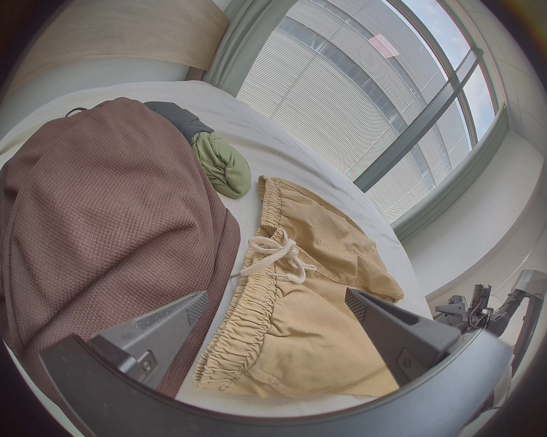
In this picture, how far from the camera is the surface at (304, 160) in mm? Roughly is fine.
about 580 mm

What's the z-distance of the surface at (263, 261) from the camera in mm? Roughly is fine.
about 135 mm

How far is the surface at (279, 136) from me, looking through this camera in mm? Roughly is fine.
about 648 mm

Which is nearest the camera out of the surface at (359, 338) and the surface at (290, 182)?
the surface at (359, 338)

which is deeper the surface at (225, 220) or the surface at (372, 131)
the surface at (372, 131)

